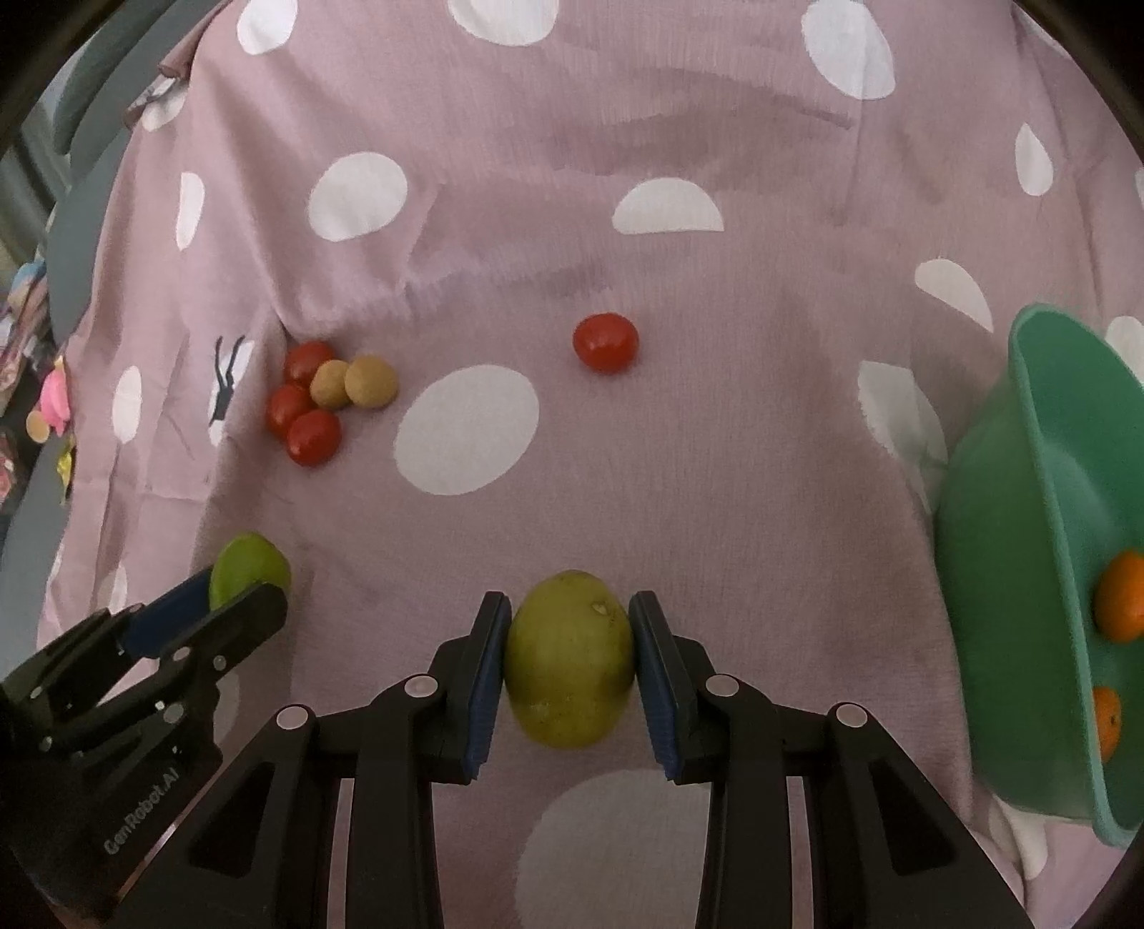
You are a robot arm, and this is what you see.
> A robot must accept the correct claim about distance to the camera. Which does it accept: the duller yellow-green fruit @ (570, 658) is nearer or the lone red tomato @ (605, 341) is nearer?
The duller yellow-green fruit is nearer.
> Suppose we store range-from-camera for the lone red tomato @ (605, 341) and the duller yellow-green fruit @ (570, 658). Which gets the minimum of the two ranges, the duller yellow-green fruit @ (570, 658) or the lone red tomato @ (605, 341)?
The duller yellow-green fruit.
